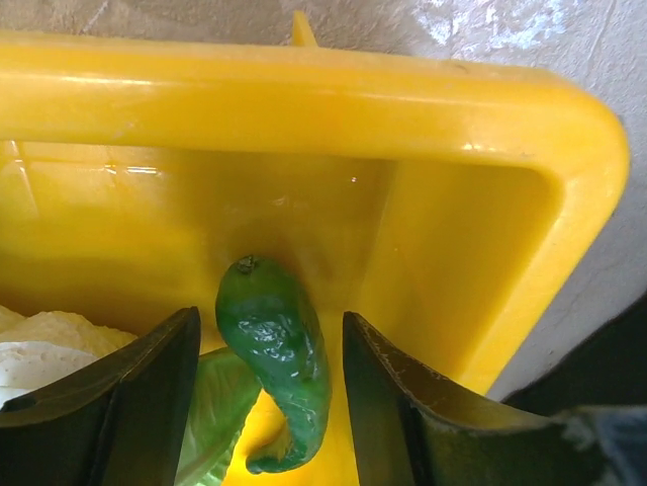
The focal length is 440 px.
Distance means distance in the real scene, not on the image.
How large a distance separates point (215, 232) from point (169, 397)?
0.189 feet

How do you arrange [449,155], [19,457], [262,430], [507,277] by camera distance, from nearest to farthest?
[19,457], [449,155], [507,277], [262,430]

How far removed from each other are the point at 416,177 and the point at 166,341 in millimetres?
78

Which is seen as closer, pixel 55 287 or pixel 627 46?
pixel 627 46

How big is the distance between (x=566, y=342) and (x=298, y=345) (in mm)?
141

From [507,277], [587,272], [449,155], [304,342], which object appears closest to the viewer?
[449,155]

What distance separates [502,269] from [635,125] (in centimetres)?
8.7

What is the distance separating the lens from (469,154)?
0.067 meters

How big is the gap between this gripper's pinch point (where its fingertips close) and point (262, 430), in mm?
110

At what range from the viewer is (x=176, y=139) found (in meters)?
0.060

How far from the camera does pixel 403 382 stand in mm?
84

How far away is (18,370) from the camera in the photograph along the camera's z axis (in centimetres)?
11.8

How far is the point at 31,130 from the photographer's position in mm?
57

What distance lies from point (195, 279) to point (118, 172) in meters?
0.049

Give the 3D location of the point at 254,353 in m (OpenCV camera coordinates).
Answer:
(-0.022, 0.035, 0.138)

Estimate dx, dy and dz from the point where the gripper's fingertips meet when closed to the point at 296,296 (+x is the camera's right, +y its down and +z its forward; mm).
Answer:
(9, -8, -6)

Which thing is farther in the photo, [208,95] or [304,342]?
[304,342]

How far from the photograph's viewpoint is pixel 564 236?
0.256 feet

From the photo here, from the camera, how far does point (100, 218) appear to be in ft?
0.440

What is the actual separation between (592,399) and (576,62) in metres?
0.147

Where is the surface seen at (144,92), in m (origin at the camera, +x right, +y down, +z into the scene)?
(-0.024, -0.020, 0.056)

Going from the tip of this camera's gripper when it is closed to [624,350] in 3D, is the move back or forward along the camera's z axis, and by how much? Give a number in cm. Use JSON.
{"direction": "forward", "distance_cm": 4.4}

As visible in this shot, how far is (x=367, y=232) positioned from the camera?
0.150 metres

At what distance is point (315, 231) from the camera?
0.484 ft

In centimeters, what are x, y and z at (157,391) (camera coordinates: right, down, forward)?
(-3.7, 3.3, 9.3)

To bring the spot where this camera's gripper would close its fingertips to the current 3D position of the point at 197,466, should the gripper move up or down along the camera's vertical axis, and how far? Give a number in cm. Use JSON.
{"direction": "down", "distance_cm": 4.6}

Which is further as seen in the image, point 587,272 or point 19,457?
point 587,272
